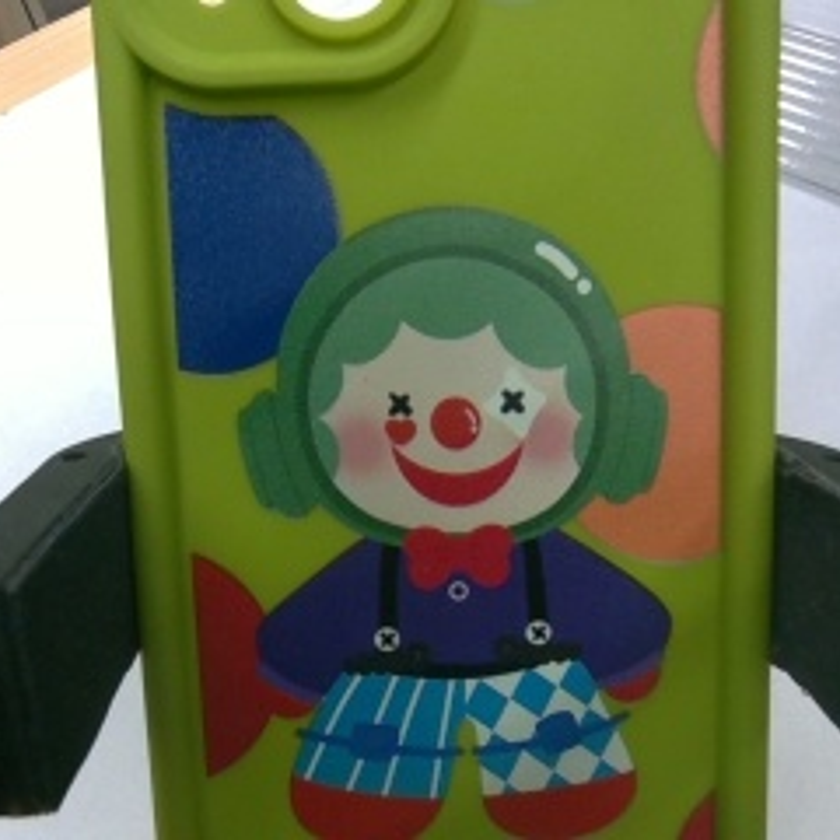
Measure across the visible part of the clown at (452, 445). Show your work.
Physical size ~ 5.6 cm
Edges: (449, 211), (458, 767)
Size in the image = sqrt((458 - 449)**2 + (767 - 211)**2) = 556 px
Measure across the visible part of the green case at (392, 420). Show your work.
Physical size ~ 6.4 cm
Edges: (127, 420), (771, 420)
Size in the image = 771 - 127 = 644 px
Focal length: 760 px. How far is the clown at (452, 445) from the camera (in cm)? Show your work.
Depth = focal length * physical size / size in the image = 760 * 5.6 / 556 = 7.7 cm
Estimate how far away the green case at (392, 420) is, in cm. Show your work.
Depth = focal length * physical size / size in the image = 760 * 6.4 / 644 = 7.6 cm
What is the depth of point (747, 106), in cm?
7.1
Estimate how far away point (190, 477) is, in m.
0.076
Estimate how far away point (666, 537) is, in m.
0.077
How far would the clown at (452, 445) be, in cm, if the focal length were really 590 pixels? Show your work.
Depth = focal length * physical size / size in the image = 590 * 5.6 / 556 = 5.9 cm
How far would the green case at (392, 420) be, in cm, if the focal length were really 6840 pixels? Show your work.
Depth = focal length * physical size / size in the image = 6840 * 6.4 / 644 = 68.0 cm
